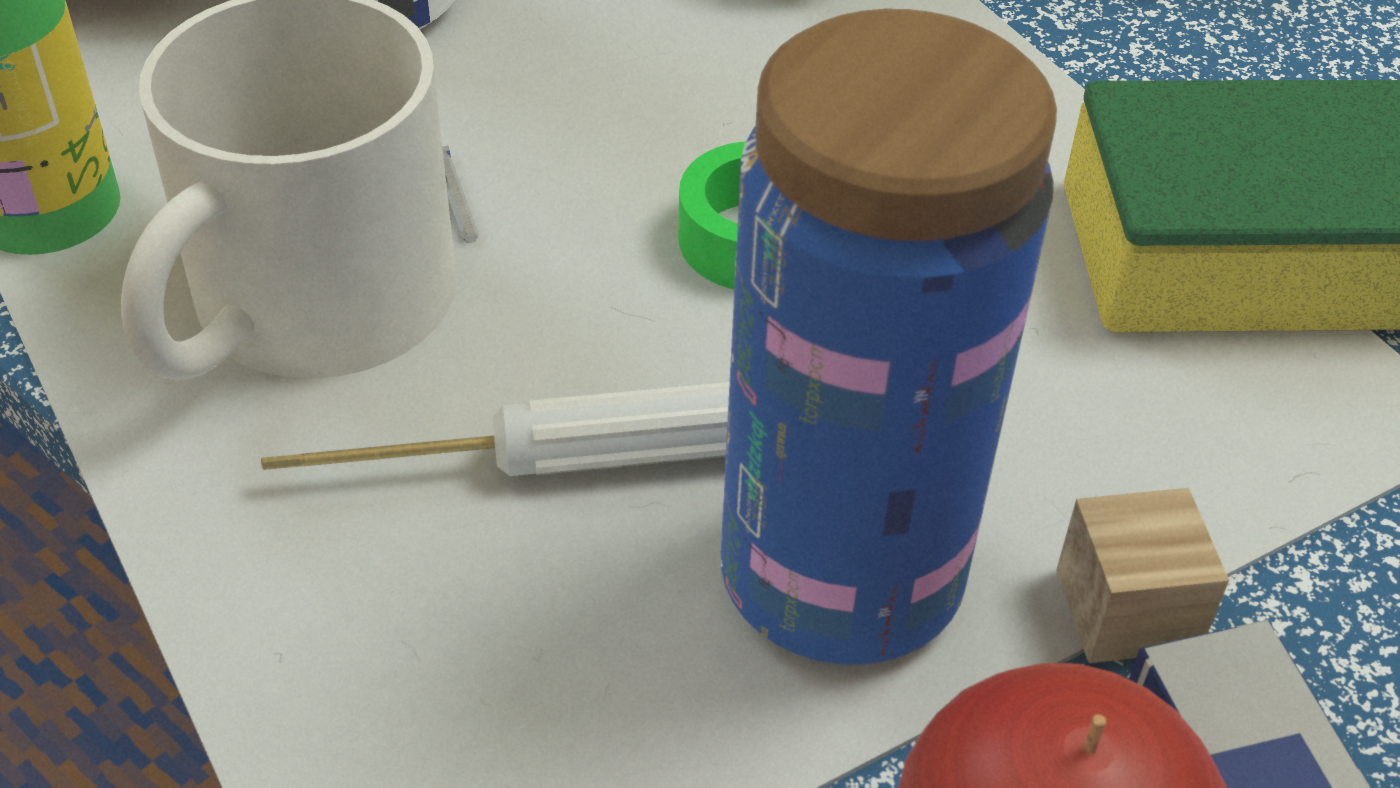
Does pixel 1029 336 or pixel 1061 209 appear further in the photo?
pixel 1061 209

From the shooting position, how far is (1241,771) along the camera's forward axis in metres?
0.379

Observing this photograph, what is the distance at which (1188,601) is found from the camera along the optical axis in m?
0.410

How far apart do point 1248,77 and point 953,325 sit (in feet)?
1.013

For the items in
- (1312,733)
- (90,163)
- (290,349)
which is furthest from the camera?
(90,163)

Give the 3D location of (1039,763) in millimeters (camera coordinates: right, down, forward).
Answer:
(66, 71, 335)

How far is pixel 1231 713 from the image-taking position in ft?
1.276

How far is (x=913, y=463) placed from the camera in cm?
36.2

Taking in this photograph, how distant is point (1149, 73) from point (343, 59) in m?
0.275

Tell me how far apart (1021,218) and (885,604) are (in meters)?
0.108

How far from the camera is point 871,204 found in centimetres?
31.4

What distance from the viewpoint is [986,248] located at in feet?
1.068

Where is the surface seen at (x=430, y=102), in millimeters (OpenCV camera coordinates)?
(-71, -76, 454)

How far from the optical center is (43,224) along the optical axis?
0.508m

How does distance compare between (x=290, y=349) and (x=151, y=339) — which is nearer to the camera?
(x=151, y=339)

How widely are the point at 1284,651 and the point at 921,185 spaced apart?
163 millimetres

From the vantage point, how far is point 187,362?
448 millimetres
